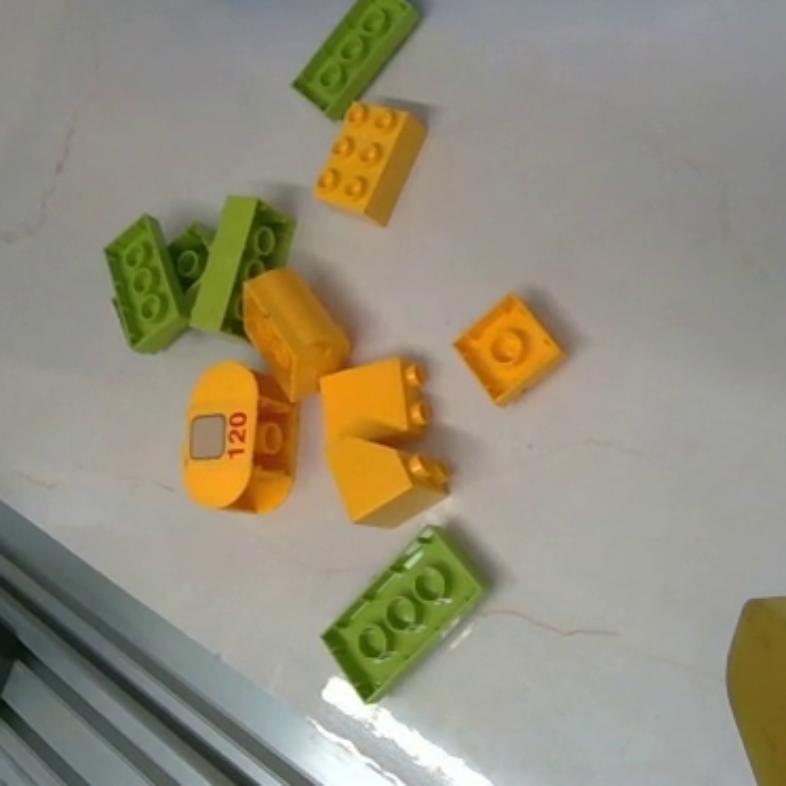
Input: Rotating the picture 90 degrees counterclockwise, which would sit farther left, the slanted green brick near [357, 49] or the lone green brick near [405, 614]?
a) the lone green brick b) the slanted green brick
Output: b
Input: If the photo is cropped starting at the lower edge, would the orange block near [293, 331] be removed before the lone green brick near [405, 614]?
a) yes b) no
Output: b
